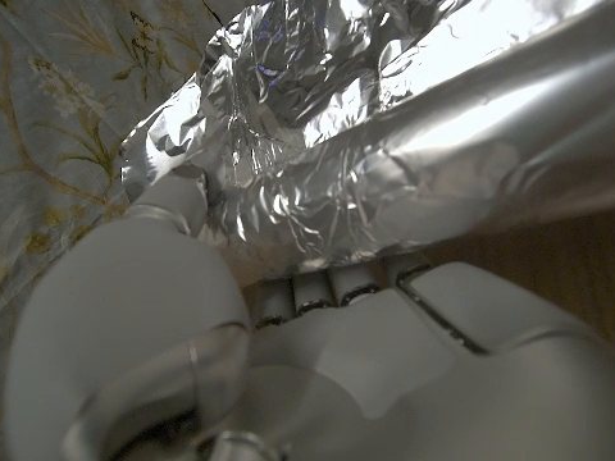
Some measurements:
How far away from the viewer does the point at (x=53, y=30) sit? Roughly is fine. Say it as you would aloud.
Forty-one centimetres

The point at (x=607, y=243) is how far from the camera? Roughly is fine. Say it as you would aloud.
Fourteen centimetres

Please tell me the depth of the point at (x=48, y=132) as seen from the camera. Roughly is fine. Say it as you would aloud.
Thirty-seven centimetres

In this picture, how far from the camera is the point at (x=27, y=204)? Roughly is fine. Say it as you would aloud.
Thirty-three centimetres

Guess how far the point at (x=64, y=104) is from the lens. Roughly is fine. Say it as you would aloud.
Thirty-nine centimetres

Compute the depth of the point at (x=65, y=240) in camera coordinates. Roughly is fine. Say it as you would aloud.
Thirty-five centimetres

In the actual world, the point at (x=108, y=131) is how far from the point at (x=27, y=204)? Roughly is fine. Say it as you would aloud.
Sixteen centimetres

